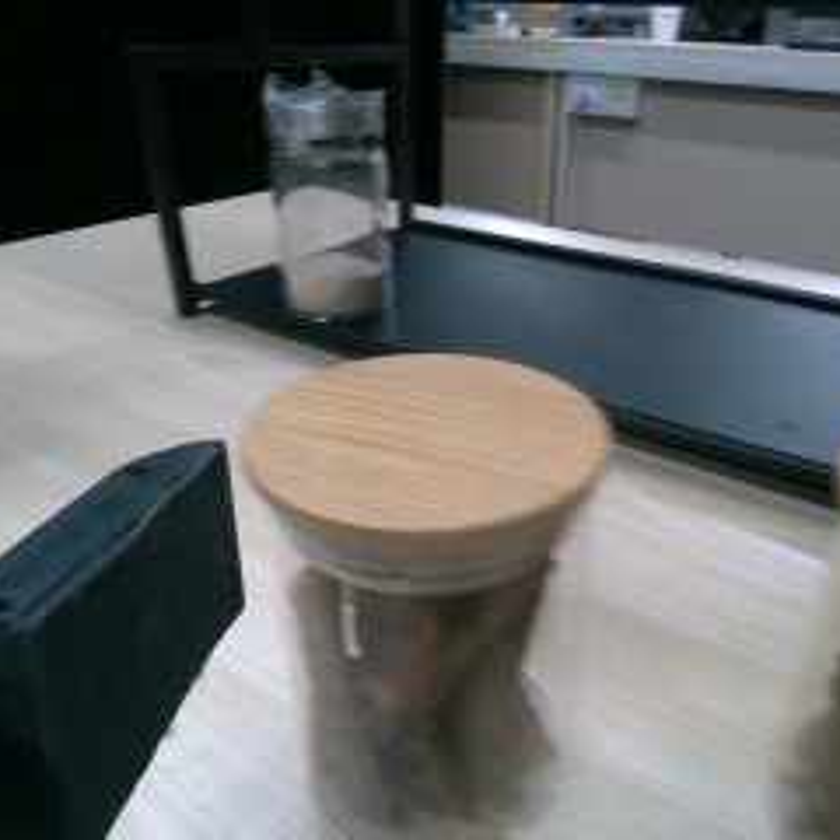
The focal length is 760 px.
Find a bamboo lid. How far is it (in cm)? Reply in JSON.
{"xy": [428, 456], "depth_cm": 13.2}
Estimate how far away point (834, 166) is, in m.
1.54
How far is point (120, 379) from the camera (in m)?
0.36
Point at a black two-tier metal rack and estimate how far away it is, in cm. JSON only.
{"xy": [740, 376], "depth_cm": 35.6}
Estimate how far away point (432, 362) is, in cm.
17.0
